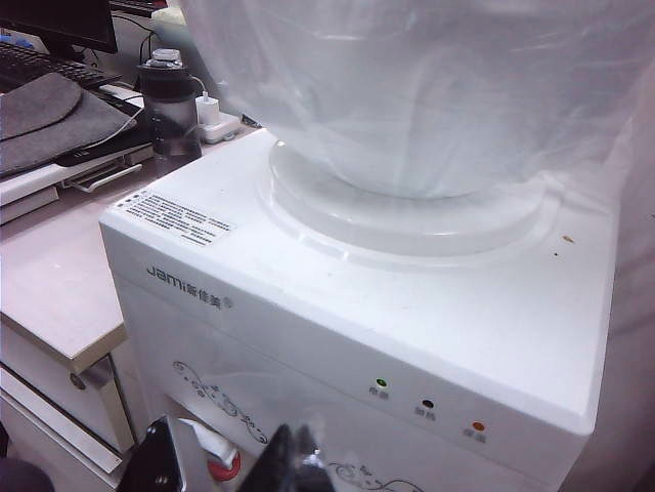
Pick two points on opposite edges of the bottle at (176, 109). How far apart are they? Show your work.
Physical size ~ 6.9 cm
Edges: (146, 115), (194, 106)
Apparent size = sqrt((194 - 146)**2 + (115 - 106)**2) = 49 px
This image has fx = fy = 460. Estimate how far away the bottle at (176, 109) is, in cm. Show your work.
Depth = focal length * physical size / apparent size = 460 * 6.9 / 49 = 64.8 cm
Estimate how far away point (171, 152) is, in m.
0.698
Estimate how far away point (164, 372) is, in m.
0.349
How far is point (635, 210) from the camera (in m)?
0.400
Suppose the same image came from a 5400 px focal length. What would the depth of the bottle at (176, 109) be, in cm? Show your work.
Depth = focal length * physical size / apparent size = 5400 * 6.9 / 49 = 760.4 cm
